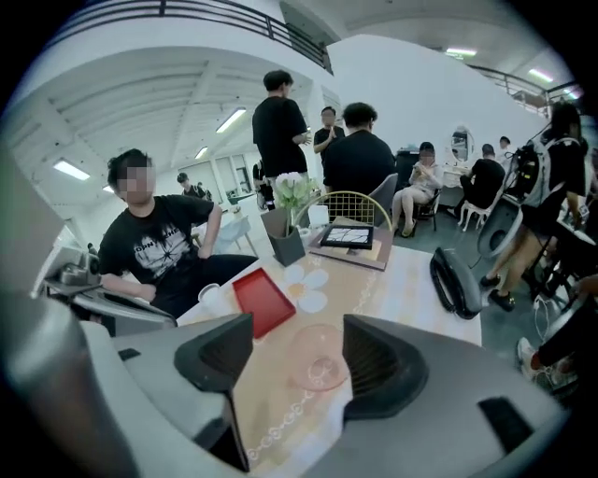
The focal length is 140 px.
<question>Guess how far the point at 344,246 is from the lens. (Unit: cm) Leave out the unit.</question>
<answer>39.4</answer>
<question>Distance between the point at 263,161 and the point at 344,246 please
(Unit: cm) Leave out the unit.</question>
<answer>108.4</answer>
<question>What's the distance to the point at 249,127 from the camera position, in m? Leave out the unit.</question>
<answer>3.080</answer>
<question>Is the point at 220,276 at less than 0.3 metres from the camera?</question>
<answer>Nope.</answer>
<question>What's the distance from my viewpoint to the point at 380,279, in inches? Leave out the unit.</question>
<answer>12.0</answer>
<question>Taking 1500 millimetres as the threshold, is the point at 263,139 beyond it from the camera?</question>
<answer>Nope.</answer>
